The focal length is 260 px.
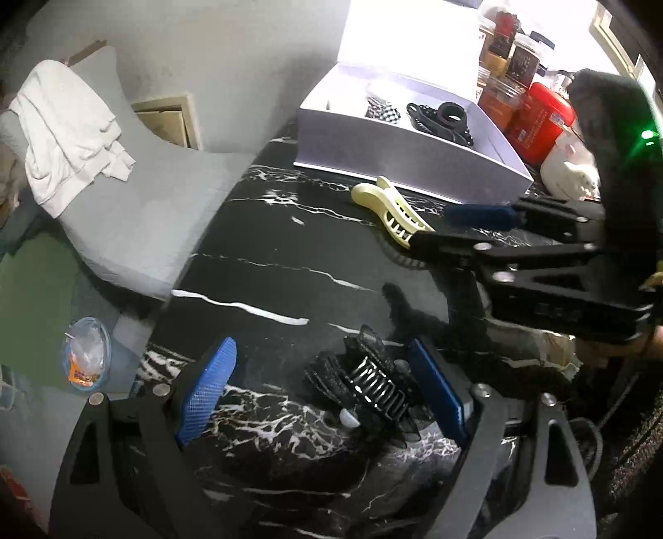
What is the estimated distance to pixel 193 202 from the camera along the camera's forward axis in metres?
0.560

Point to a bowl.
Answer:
(85, 357)

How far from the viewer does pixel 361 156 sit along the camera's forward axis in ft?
0.658

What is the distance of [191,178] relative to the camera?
60.6 centimetres

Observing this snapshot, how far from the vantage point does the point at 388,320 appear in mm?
148

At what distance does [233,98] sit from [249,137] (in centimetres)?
14.0

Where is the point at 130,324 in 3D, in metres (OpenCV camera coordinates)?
(-0.769, 0.235, 0.781)

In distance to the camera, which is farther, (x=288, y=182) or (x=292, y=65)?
(x=292, y=65)

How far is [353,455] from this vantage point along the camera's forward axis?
10.4cm

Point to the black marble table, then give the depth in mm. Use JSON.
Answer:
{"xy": [269, 232], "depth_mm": 176}

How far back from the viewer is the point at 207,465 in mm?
92

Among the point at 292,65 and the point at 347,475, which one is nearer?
the point at 347,475

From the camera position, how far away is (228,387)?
0.388ft

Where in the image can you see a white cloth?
(71, 125)

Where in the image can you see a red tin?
[543,120]

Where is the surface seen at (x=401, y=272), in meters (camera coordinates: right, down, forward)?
(0.053, 0.004, 0.168)

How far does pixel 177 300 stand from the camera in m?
0.141

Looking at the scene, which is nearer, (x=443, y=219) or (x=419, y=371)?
(x=419, y=371)

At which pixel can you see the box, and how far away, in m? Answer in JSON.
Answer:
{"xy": [414, 162], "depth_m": 0.193}

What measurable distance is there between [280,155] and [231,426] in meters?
0.228

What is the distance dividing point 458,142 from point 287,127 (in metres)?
0.222

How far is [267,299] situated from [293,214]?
0.071 metres
